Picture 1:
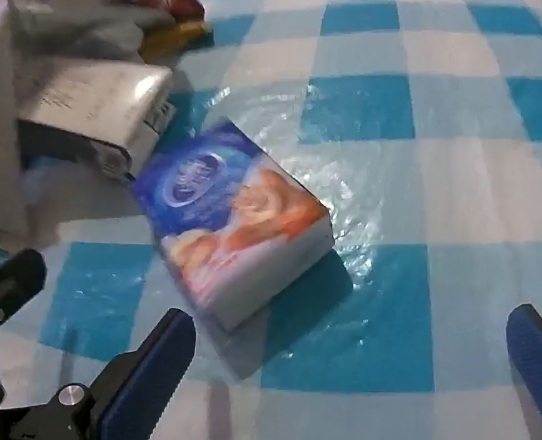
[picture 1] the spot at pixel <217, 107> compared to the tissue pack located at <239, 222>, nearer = the tissue pack located at <239, 222>
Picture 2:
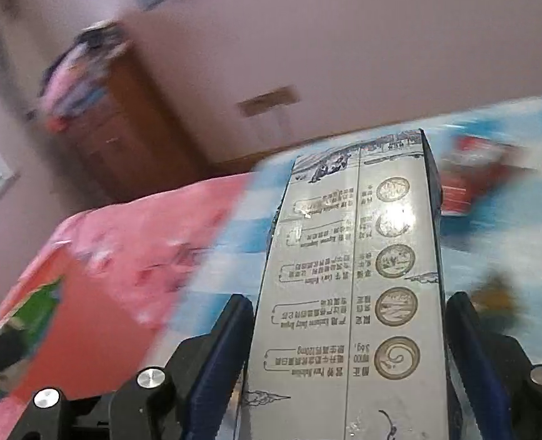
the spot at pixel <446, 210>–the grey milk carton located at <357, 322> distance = 219 mm
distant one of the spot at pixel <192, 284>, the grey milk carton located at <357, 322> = the spot at pixel <192, 284>
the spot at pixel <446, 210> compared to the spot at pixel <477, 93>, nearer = the spot at pixel <446, 210>
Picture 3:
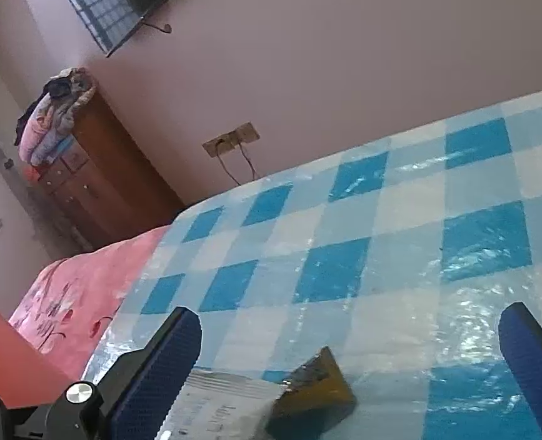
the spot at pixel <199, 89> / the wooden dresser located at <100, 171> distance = 756 mm
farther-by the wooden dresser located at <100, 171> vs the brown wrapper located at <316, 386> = 1798 mm
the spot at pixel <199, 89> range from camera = 1705 mm
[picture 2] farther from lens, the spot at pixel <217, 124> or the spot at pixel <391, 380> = the spot at pixel <217, 124>
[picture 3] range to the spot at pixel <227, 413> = 184 mm
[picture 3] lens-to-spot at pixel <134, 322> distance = 420 mm
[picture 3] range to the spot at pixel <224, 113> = 1745 mm
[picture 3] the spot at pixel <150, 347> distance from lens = 97 mm
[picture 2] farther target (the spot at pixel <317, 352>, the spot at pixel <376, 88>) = the spot at pixel <376, 88>
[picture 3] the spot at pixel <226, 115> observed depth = 1747 mm
